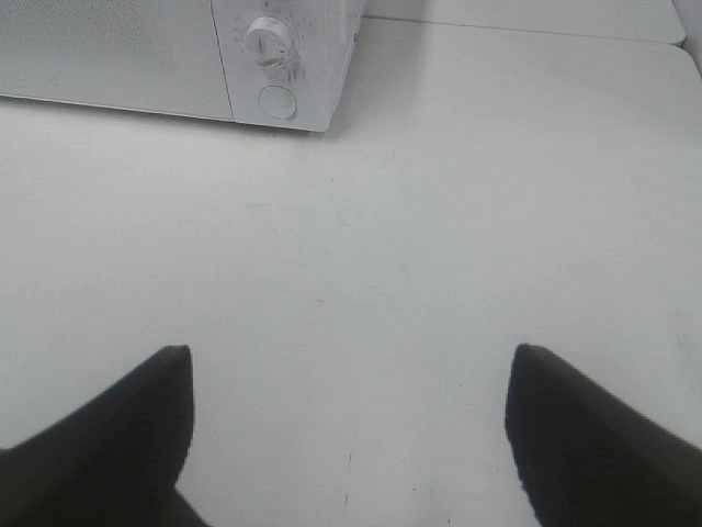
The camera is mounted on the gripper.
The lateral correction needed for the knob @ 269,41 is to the left.
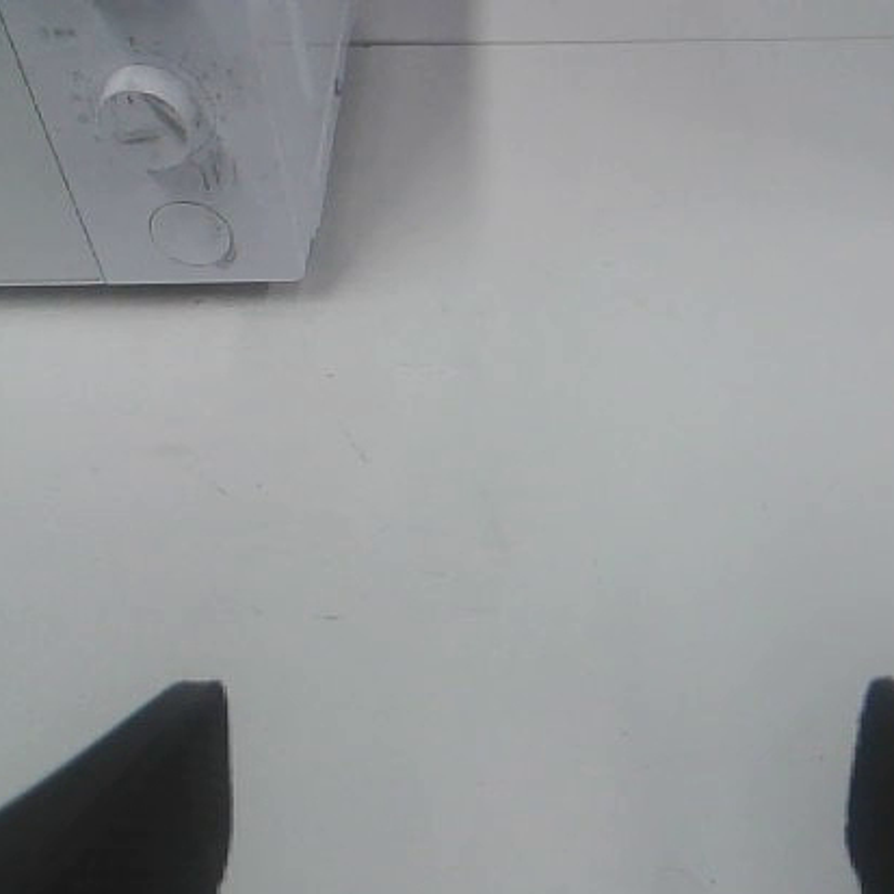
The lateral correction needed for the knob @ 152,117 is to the left.
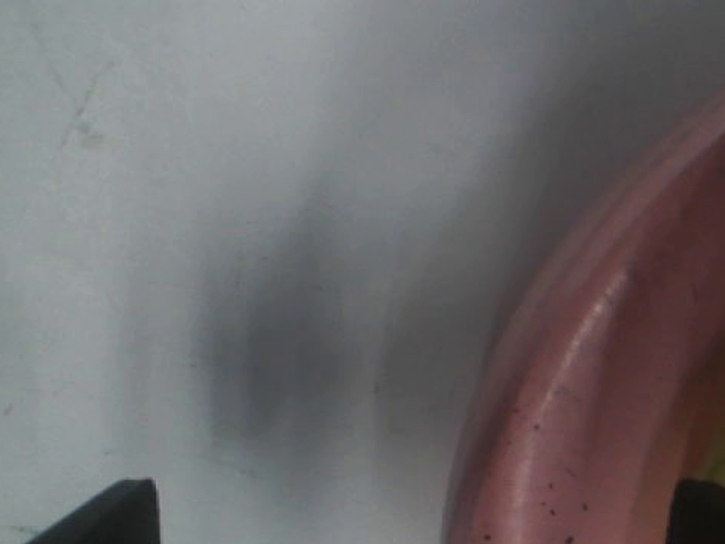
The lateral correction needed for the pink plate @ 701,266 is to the right.
